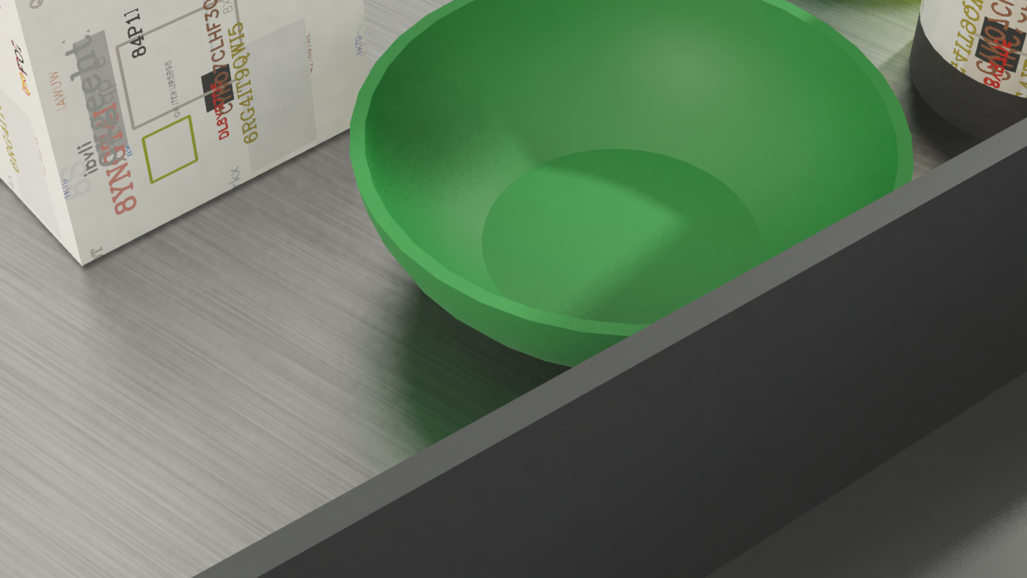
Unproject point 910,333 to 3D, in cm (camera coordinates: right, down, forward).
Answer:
(6.9, 0.8, 29.2)

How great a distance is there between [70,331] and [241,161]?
0.181ft

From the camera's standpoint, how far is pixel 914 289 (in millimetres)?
282

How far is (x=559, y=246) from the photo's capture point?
359 millimetres

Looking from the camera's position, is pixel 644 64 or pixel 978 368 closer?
pixel 978 368

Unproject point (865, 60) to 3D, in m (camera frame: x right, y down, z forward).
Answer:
(0.074, -0.048, 0.353)

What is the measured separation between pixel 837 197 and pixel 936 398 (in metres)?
0.06

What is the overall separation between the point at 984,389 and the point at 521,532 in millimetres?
121

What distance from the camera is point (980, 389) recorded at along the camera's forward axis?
32.7cm

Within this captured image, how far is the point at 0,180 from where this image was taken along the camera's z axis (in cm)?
37.8

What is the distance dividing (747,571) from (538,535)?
63mm

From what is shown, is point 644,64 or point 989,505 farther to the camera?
point 644,64

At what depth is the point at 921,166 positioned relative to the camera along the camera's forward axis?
383mm

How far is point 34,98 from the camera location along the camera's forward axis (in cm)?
32.8

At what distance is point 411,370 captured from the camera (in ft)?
1.11

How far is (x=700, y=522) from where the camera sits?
0.29 meters

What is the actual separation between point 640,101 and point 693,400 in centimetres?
13.7

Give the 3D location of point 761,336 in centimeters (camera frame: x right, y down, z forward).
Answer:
(3.8, 0.7, 25.9)

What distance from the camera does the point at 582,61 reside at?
382mm

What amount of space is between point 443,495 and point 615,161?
161 mm
